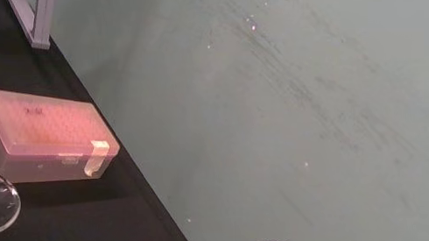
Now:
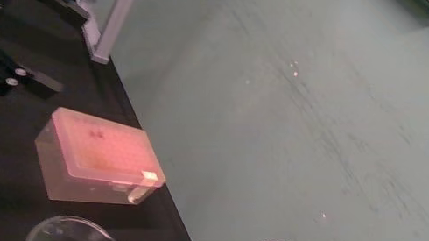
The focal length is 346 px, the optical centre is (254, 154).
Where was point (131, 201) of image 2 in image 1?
[90, 174]
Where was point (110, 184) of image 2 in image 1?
[58, 158]
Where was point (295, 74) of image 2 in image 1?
[253, 27]
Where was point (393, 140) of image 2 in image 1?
[360, 74]
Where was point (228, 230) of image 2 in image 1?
[217, 198]
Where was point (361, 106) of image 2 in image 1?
[323, 46]
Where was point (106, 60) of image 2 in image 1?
[47, 45]
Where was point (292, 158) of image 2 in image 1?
[266, 113]
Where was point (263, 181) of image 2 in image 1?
[242, 143]
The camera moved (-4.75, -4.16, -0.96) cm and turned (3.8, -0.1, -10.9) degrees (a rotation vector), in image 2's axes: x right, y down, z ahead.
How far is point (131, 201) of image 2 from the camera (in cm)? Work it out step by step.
In image 1: (90, 174)
Lens distortion: small
With the camera's turn undone = (90, 174) rotated by (-3.8, 0.1, 10.9) degrees = (87, 165)
Disparity in x = 87 − 131 = -44 px
Pixels from centre = 87 − 254 = -167 px
Depth = (focal length × move right − pixels from centre × move ahead) ÷ disparity = (346 × (-4.75) − (-167) × (-0.96)) ÷ (-44) = (-1643.5 − 160.32) ÷ (-44) = -1803.82 ÷ (-44) = 41.0 cm
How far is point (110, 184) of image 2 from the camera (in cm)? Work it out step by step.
In image 1: (58, 158)
Lens distortion: small
With the camera's turn undone = (58, 158) rotated by (-3.8, 0.1, 10.9) degrees = (60, 144)
Disparity in x = 60 − 110 = -50 px
Pixels from centre = 60 − 254 = -194 px
Depth = (focal length × move right − pixels from centre × move ahead) ÷ disparity = (346 × (-4.75) − (-194) × (-0.96)) ÷ (-50) = (-1643.5 − 186.24) ÷ (-50) = -1829.74 ÷ (-50) = 36.6 cm
